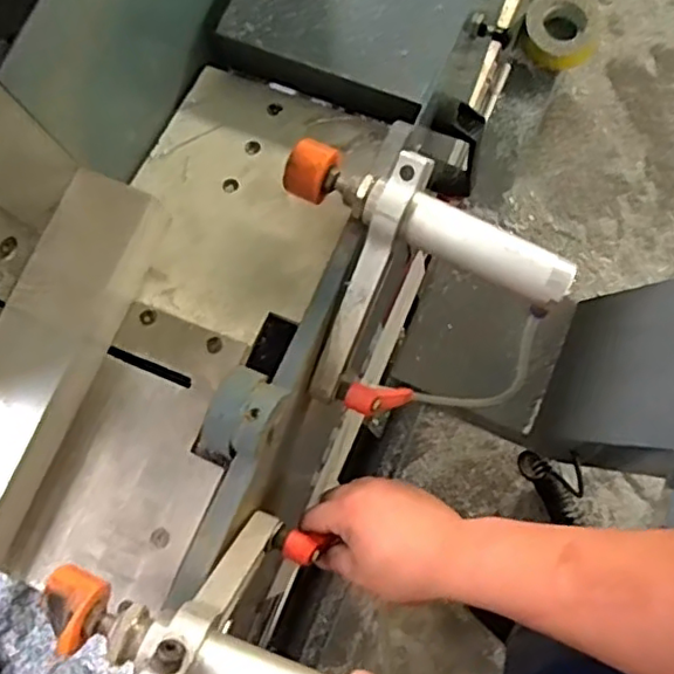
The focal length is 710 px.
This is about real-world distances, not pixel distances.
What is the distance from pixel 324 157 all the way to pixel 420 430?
37.92 inches

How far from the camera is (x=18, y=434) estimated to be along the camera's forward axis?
0.507 m

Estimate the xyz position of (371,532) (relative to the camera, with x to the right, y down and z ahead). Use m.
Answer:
(0.024, 0.135, 0.486)

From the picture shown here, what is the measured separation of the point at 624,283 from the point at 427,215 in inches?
40.96

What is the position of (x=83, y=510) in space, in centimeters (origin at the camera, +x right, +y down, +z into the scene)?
(-17.4, 12.1, 50.4)

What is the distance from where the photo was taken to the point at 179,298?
0.542m

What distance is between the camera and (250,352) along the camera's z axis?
1.704 ft

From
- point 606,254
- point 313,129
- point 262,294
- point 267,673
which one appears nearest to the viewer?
point 267,673

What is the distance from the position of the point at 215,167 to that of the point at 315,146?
0.116m

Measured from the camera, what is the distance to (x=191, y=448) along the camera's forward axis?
501mm

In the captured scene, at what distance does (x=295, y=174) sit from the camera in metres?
0.505

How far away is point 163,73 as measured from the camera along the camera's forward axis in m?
0.578

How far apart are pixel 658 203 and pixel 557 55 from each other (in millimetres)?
397

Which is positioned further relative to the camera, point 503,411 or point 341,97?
point 503,411

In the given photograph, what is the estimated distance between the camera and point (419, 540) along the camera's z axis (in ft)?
1.543

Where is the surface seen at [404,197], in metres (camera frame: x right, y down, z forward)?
(0.046, -0.094, 0.482)

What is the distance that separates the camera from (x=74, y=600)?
392mm

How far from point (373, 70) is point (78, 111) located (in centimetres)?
22.2

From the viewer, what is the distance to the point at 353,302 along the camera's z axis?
1.697 ft

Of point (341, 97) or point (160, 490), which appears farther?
point (341, 97)

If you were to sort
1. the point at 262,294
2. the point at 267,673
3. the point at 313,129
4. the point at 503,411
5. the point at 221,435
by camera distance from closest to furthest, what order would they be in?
the point at 267,673 → the point at 221,435 → the point at 262,294 → the point at 313,129 → the point at 503,411

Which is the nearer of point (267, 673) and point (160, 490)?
point (267, 673)

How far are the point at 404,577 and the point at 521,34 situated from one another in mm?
1154
